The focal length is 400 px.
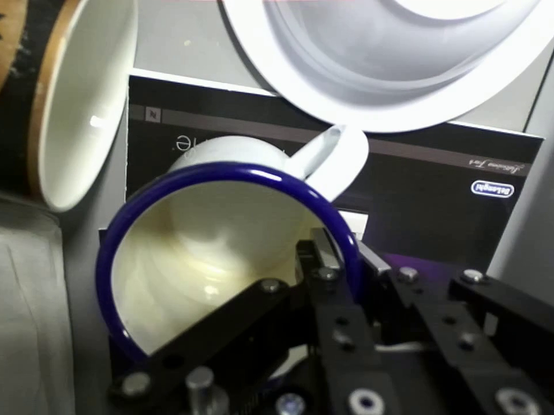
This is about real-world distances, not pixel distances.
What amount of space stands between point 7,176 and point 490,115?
216 mm

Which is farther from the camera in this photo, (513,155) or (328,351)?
(513,155)

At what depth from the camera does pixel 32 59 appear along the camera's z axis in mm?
99

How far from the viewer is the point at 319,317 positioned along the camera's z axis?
0.315 ft

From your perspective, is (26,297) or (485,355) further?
(26,297)

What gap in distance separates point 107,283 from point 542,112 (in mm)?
225

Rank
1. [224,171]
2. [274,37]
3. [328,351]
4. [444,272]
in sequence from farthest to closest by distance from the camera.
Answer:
1. [444,272]
2. [274,37]
3. [224,171]
4. [328,351]

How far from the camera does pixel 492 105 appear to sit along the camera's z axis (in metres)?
0.21

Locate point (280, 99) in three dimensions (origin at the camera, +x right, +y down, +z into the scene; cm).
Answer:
(0.2, -5.3, 19.2)

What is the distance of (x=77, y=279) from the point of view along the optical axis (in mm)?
216

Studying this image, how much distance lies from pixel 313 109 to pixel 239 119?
36mm

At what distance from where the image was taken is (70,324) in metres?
0.22

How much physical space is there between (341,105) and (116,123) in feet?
0.35

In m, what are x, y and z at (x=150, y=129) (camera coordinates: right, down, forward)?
(-0.062, -0.038, 0.190)

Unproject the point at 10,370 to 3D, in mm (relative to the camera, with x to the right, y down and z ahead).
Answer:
(-152, 93, 218)

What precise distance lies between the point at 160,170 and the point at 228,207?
4.1 centimetres

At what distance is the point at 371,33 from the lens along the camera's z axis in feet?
0.50

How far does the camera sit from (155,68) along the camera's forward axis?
0.598 ft

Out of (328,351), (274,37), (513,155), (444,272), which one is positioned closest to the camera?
(328,351)

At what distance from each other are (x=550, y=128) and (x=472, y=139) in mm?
41

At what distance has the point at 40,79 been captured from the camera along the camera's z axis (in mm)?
100

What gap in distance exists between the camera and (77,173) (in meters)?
0.15

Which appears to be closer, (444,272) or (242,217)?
(242,217)
